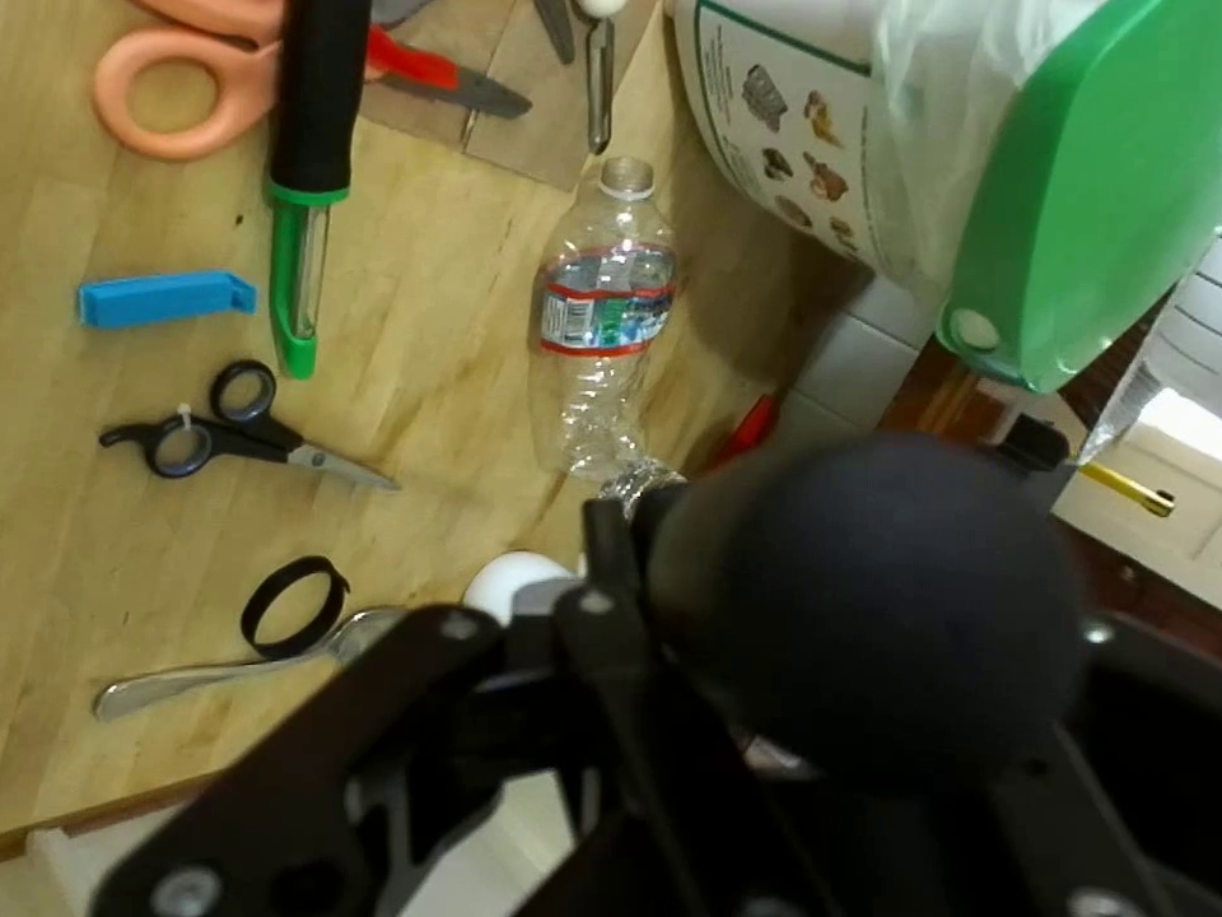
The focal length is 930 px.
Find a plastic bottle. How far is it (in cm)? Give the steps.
Position in the image: (603, 288)
Opposite edges: (533, 303), (662, 328)
Size in the image = √((662 − 533)² + (328 − 303)²) = 131 px
True size ≈ 7.1 cm
Distance = focal length × true size ÷ size in the image = 930 × 7.1 ÷ 131 = 50.4 cm
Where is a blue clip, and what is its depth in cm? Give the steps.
Position in the image: (139, 301)
Opposite edges: (79, 307), (255, 289)
Size in the image = √((255 − 79)² + (307 − 289)²) = 177 px
True size ≈ 6.3 cm
Distance = focal length × true size ÷ size in the image = 930 × 6.3 ÷ 177 = 33.1 cm
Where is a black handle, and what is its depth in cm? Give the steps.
Position in the image: (331, 71)
Opposite edges: (280, 91), (361, 98)
Size in the image = √((361 − 280)² + (98 − 91)²) = 81 px
True size ≈ 2.7 cm
Distance = focal length × true size ÷ size in the image = 930 × 2.7 ÷ 81 = 31.0 cm
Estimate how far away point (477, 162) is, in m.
0.422
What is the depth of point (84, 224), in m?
0.315
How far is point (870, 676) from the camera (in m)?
0.073
